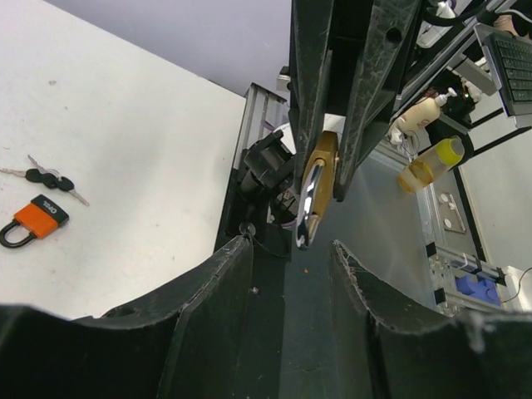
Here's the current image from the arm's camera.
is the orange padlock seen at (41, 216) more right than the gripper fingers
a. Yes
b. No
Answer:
b.
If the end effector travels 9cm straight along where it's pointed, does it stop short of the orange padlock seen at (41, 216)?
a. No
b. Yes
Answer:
b.
